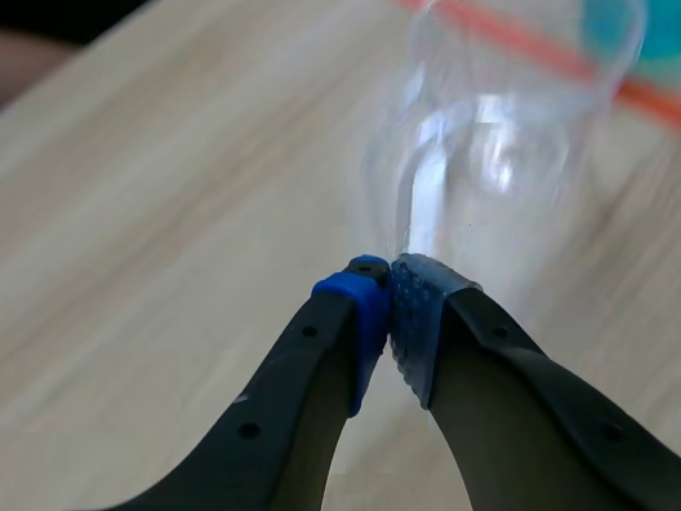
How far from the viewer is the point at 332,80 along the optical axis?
0.34 m

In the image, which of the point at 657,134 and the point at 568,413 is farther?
the point at 657,134

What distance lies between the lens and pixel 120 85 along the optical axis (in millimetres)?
387

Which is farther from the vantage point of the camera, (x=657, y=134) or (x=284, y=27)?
(x=284, y=27)

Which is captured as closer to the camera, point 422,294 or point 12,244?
point 422,294

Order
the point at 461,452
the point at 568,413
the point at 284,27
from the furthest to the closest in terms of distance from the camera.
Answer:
the point at 284,27
the point at 461,452
the point at 568,413

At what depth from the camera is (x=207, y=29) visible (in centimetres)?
39.5

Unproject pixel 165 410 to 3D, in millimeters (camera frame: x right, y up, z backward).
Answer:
(-87, -78, -254)

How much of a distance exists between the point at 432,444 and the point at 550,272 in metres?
0.10

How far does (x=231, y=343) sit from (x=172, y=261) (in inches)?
2.71

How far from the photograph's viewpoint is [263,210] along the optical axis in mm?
298

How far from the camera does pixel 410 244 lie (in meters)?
0.27

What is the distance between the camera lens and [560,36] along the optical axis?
0.31m

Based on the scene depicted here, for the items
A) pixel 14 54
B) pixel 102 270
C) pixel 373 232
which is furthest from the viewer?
pixel 14 54

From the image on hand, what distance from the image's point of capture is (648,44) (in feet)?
0.93

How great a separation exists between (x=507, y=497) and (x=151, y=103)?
0.37m

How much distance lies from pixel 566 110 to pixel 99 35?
1.730ft

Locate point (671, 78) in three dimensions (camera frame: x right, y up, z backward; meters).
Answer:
(0.182, 0.098, -0.273)

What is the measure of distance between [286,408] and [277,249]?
218mm

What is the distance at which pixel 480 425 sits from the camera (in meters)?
0.08

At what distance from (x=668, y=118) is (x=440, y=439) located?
0.20 m

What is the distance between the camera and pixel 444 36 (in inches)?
12.99

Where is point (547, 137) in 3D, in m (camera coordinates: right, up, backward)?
(0.113, 0.064, -0.274)
